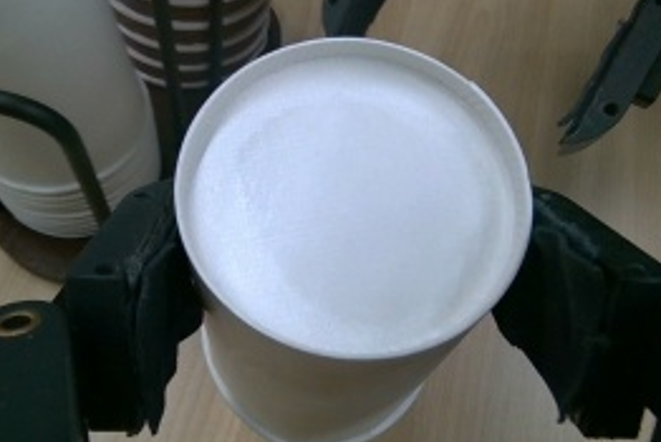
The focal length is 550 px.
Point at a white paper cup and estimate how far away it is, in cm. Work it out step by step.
Pixel: (354, 183)
Opposite edges: (197, 117), (460, 337)
Apparent size = √((460 - 197)² + (337 - 117)²) = 343 px
Physical size ≈ 5.1 cm
Depth = focal length · physical size / apparent size = 550 · 5.1 / 343 = 8.2 cm
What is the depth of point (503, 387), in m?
0.250
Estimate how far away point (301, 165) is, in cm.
8.7
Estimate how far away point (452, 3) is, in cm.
35.7
